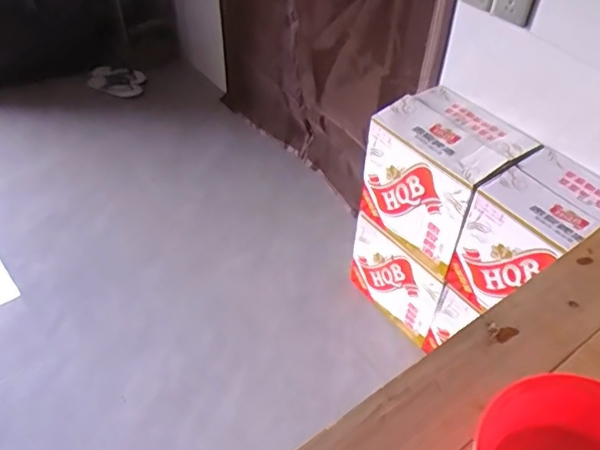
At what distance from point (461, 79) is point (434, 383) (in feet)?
3.17

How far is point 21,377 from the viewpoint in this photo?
1.45 m

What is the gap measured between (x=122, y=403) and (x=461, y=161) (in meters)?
1.03

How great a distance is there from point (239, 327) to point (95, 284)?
46.8 centimetres

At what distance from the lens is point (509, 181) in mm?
1079

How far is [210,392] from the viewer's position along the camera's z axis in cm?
141.7

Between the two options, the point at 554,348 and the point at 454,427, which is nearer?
the point at 454,427

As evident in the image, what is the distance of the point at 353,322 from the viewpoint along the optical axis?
1531mm

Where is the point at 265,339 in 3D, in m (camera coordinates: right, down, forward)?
(-0.097, 0.326, 1.539)

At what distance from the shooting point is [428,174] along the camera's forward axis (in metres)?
1.17

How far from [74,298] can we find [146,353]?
0.968ft

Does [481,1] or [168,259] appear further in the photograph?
[168,259]

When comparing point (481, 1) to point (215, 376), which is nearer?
point (481, 1)

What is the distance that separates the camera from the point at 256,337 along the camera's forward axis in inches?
61.31

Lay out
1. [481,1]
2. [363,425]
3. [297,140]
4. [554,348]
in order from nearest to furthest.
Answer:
[363,425], [554,348], [481,1], [297,140]

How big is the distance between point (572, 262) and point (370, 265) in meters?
0.93

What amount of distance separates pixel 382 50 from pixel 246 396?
986 mm

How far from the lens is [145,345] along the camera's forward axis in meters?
1.54

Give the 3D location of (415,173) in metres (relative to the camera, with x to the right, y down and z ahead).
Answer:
(0.256, -0.115, 1.202)

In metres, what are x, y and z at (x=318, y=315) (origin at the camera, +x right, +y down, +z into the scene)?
(0.054, 0.263, 1.565)

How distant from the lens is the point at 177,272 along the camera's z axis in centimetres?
171.4

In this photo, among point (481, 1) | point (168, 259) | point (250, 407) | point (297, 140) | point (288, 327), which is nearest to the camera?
point (481, 1)

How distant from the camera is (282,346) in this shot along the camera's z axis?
1.52 meters
